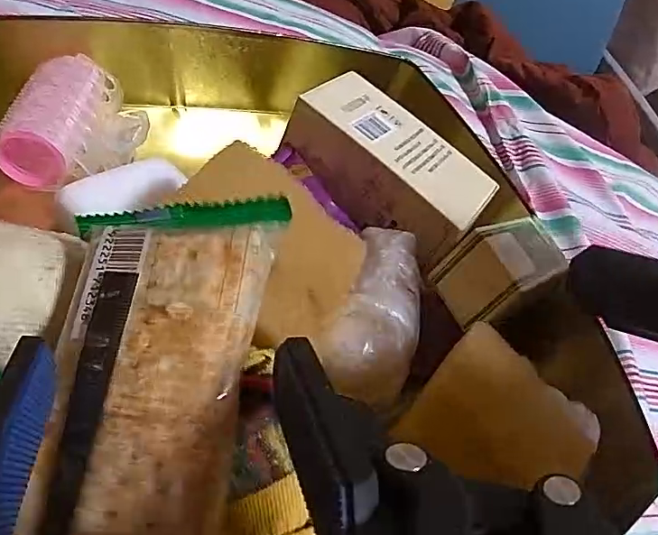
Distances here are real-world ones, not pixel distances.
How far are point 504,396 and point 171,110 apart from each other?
0.719ft

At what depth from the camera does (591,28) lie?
39.43 inches

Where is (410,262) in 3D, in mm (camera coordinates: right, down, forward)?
(32, -2, 218)

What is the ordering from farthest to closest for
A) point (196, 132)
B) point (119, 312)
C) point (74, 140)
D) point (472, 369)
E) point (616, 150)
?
point (616, 150), point (196, 132), point (74, 140), point (472, 369), point (119, 312)

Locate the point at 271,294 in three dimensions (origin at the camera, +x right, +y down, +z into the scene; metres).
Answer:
(-0.017, 0.008, 0.168)

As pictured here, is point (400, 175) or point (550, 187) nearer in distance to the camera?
point (400, 175)

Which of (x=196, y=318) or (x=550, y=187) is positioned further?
(x=550, y=187)

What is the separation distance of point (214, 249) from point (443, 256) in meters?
0.130

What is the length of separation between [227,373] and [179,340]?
0.013 meters

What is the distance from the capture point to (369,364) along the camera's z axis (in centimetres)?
18.7

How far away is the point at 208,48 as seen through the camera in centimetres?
26.7

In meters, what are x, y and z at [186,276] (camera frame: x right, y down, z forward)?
(-0.034, 0.002, 0.132)

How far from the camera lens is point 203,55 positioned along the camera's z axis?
268mm

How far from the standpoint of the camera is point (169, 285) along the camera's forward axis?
0.427 feet

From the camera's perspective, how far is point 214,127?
287mm

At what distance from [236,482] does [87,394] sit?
42 mm

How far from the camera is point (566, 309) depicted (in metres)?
0.250

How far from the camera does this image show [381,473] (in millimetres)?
83

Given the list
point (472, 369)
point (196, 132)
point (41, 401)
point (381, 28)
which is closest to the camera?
point (41, 401)

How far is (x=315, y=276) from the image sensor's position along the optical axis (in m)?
0.182

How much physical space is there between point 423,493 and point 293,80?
26.9 cm

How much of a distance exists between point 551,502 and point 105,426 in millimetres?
88

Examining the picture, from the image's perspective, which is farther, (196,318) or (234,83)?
(234,83)
